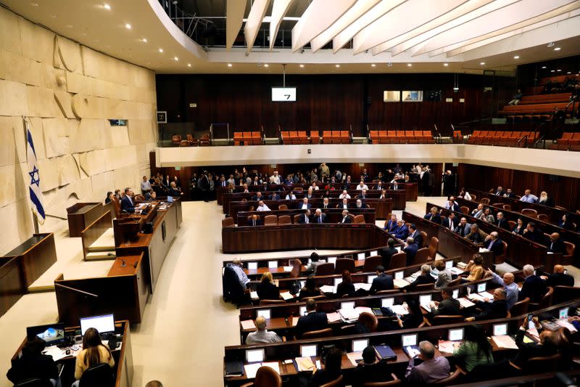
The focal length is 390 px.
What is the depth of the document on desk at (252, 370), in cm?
452.7
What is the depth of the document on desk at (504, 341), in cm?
500.0
